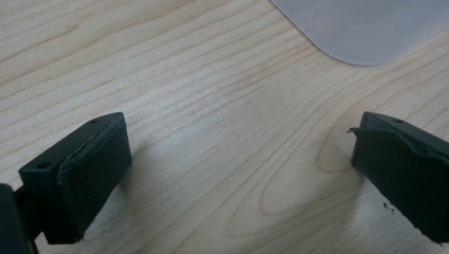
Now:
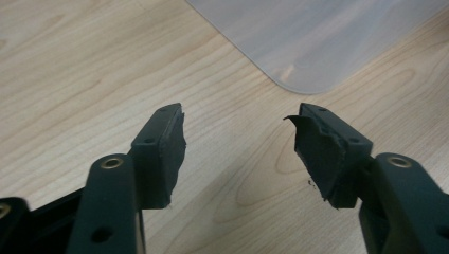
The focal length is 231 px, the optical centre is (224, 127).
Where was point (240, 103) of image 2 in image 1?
[270, 70]
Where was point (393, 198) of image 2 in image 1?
on the gripper
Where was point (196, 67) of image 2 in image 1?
[210, 17]
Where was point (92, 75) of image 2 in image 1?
[68, 18]
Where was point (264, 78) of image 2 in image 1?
[302, 40]
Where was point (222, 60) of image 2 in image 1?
[247, 12]
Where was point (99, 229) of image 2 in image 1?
on the gripper
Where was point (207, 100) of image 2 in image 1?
[223, 62]
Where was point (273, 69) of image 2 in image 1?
[315, 28]
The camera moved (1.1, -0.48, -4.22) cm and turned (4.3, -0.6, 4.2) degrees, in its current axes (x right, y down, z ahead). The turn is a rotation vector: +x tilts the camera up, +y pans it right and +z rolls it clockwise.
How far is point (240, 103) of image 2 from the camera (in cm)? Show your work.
In image 1: (270, 70)
Lens distortion: small
With the camera's turn undone = (270, 70) rotated by (-4.3, 0.6, -4.2) degrees = (268, 85)
Shift in x = 268 - 240 = 28 px
Pixels from centre = 268 - 224 = 44 px
Depth = (focal length * move right - pixels from centre * move ahead) / shift = (231 * 1.1 - 44 * (-4.22)) / 28 = (254.1 - (-185.68)) / 28 = 439.78 / 28 = 15.7 cm
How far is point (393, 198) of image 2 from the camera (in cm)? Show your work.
In image 1: it moves with the camera, so can't triangulate
Depth by eye ≈ 5.8 cm
